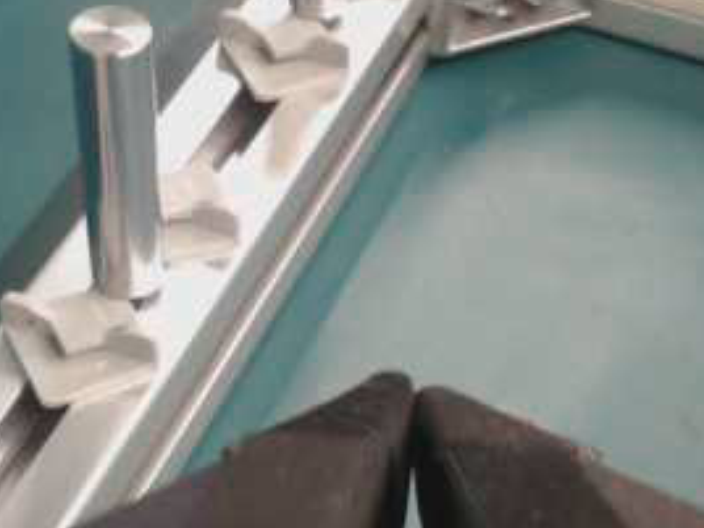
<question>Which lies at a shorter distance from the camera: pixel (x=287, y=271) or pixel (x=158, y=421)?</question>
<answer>pixel (x=158, y=421)</answer>
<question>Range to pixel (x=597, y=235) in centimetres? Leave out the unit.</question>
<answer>33.6</answer>
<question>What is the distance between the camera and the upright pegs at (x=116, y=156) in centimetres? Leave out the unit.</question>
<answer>25.5</answer>
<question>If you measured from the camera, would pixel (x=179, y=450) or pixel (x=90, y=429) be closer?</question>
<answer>pixel (x=179, y=450)</answer>
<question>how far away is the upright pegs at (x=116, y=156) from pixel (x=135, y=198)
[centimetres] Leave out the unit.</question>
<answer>0.9</answer>
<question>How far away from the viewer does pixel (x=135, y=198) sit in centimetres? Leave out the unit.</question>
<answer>26.2</answer>
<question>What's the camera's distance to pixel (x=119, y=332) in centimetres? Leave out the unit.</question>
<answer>26.4</answer>
